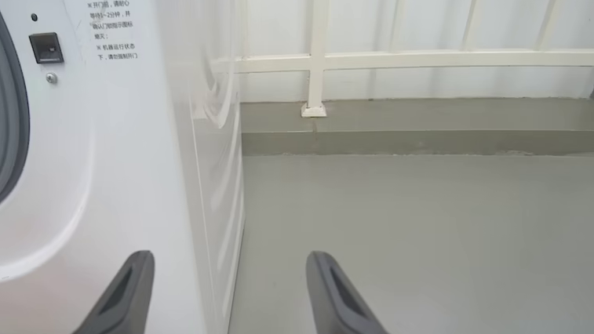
Question: Let me know the depth of point (92, 92).
Options: 0.775 m | 1.317 m | 0.269 m | 0.456 m
Answer: 0.269 m

Question: How much further from the lens than point (129, 15) is point (541, 235)?
Options: 0.595 m | 1.254 m
Answer: 0.595 m

Question: Estimate the camera's range to point (395, 111).
Options: 2.094 m | 3.602 m | 1.218 m
Answer: 1.218 m

Question: Any idea how far point (541, 235) is from point (129, 15)?
Options: 0.865 m | 0.426 m | 0.210 m | 1.757 m
Answer: 0.865 m

Question: does the camera sit more than 0.8 m from point (487, 30)
Options: Yes | No
Answer: Yes

Question: What's the distance from my viewpoint to point (312, 157)?
Options: 1.115 m | 0.548 m
Answer: 1.115 m

